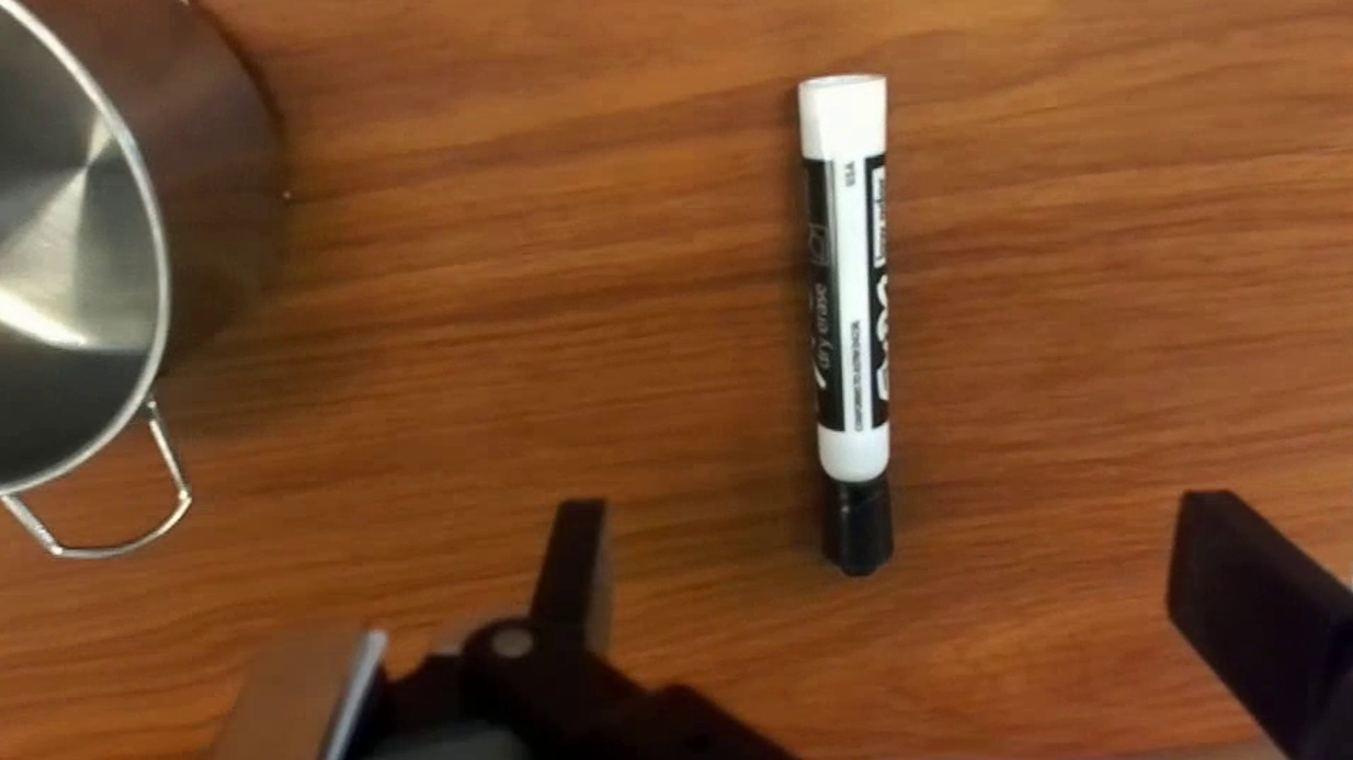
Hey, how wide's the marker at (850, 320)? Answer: 0.7 in
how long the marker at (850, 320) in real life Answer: 4.9 in
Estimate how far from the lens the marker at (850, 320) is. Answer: 9.7 in
